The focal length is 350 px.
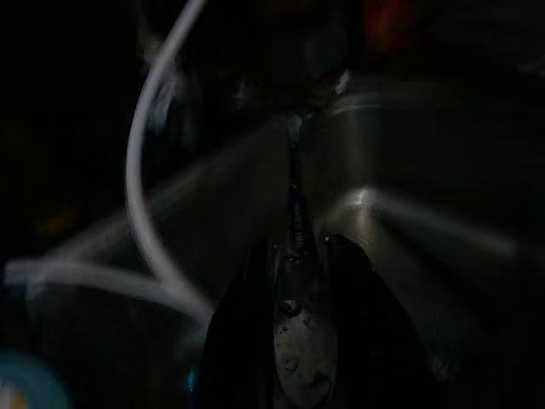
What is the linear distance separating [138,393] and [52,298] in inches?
5.79

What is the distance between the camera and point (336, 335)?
0.075m

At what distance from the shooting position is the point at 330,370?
0.073 m

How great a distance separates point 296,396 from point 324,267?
0.031 m

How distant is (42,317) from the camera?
32.1 cm

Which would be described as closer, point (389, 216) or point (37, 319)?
point (37, 319)

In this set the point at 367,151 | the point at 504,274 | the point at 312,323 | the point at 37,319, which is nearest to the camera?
the point at 312,323

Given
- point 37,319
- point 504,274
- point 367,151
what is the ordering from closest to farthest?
point 37,319 → point 504,274 → point 367,151

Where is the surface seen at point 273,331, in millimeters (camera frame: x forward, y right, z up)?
(76, 0, -29)

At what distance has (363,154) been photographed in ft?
1.835

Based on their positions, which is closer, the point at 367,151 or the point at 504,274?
the point at 504,274

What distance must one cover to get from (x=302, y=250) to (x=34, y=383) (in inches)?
7.99

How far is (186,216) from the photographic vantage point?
43.2 centimetres

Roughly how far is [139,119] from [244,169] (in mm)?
205

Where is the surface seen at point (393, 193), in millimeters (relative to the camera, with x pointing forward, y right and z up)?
(575, 202, 15)

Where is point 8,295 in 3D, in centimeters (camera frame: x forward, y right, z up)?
(32.0, -24.8, -8.7)

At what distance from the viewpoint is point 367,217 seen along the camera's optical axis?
1.965ft

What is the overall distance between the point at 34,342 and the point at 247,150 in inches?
12.46

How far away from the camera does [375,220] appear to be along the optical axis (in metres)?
0.591

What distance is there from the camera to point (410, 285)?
509 millimetres

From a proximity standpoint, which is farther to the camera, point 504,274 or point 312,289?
point 504,274

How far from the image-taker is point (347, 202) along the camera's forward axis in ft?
1.983

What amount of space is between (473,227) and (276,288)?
508 millimetres
